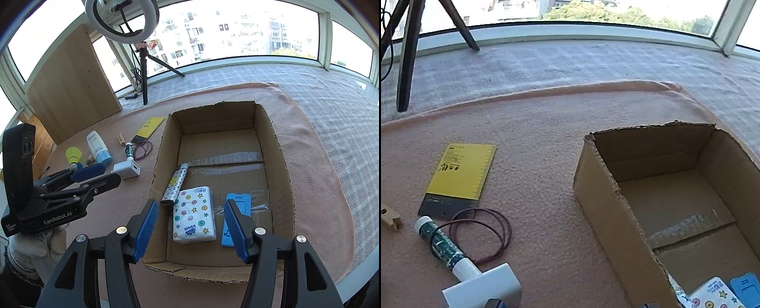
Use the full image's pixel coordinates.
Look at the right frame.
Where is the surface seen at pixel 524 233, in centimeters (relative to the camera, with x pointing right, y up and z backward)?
(-3.7, -6.4, -24.2)

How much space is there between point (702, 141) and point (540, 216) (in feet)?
0.63

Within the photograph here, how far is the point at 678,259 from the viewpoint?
0.807ft

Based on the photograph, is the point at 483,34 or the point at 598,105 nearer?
the point at 598,105

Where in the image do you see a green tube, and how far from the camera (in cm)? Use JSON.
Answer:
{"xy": [442, 244], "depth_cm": 20.5}

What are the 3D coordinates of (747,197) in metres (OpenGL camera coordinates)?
(0.184, -0.036, -0.282)

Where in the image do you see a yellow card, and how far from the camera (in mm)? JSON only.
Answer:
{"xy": [461, 178], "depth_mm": 272}

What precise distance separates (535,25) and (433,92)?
10.79 inches

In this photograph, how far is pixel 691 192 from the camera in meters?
0.31

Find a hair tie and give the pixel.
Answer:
[484,228]

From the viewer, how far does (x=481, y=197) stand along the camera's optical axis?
0.26m

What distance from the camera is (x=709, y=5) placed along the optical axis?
0.74 meters

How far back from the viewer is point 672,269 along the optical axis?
23.7cm

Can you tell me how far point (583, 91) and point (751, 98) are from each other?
43.1cm

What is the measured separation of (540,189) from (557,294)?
10.2 centimetres

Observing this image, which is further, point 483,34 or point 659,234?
point 483,34

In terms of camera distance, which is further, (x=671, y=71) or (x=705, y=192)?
(x=671, y=71)

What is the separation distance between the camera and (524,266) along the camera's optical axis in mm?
220

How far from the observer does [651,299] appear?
18.1cm

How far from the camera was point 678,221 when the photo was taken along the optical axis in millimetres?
275

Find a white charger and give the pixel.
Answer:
(484, 292)
